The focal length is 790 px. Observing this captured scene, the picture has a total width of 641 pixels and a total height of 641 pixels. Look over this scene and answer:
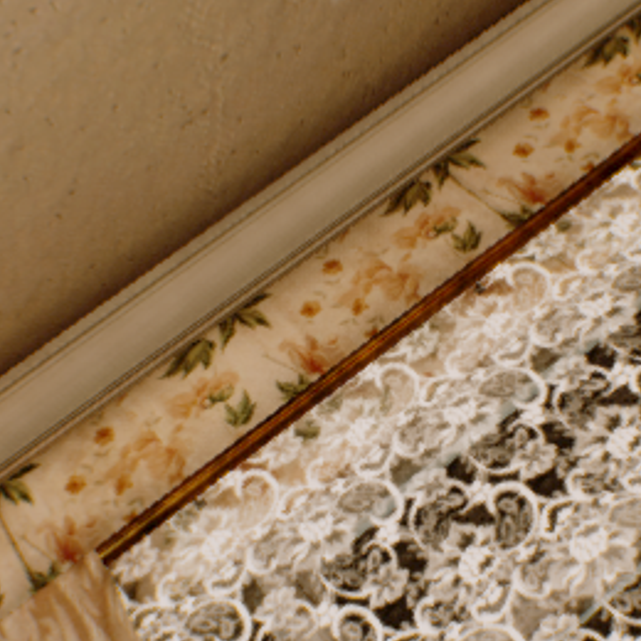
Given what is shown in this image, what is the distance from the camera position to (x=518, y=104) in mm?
2519

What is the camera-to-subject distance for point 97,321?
2361 millimetres

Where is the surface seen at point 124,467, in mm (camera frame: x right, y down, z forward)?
(-527, 412, 2193)

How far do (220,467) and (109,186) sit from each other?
808 mm

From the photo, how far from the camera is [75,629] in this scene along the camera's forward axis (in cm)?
183

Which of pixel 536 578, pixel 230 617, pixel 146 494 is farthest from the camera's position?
pixel 146 494

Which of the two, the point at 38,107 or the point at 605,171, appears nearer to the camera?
the point at 38,107

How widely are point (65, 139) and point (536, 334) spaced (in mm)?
1295

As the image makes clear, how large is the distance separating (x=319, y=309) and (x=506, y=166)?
718 mm

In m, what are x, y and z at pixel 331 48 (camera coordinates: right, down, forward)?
(0.04, -0.75, 2.31)

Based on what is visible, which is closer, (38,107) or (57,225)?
(38,107)

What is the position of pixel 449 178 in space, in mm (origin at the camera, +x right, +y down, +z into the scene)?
(405, -421, 2429)

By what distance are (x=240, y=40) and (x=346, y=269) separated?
26.3 inches

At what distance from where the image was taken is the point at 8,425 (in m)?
2.32

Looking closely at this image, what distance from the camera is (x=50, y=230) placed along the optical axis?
2175 millimetres

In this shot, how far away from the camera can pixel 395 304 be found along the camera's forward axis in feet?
7.30

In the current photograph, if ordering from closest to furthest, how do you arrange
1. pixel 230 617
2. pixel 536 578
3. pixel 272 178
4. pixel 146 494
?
pixel 536 578 → pixel 230 617 → pixel 146 494 → pixel 272 178

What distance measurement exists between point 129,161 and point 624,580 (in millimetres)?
1635

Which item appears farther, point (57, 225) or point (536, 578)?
point (57, 225)

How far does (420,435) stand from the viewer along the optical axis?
2.04 metres

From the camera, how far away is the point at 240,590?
1.95 meters

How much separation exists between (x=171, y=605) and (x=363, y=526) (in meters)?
0.52

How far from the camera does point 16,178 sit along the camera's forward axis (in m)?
2.04
